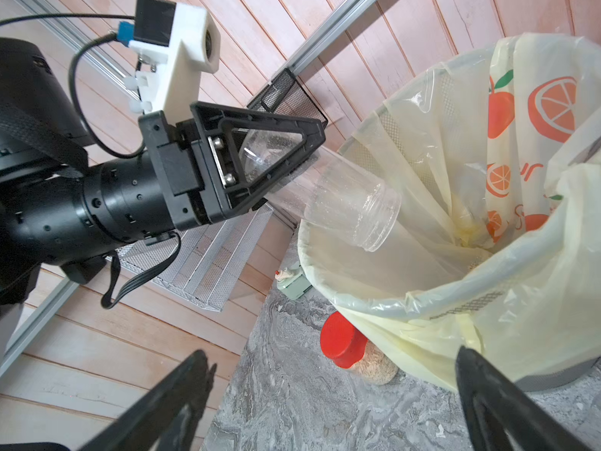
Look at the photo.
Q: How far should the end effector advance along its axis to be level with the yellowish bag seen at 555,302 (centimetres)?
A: 2.7
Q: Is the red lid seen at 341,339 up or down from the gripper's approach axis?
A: down
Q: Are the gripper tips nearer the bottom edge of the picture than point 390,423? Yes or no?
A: no
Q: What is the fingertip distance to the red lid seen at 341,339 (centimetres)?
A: 28.8
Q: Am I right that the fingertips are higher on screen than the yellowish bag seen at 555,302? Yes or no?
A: no
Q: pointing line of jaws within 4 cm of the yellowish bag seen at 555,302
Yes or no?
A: no
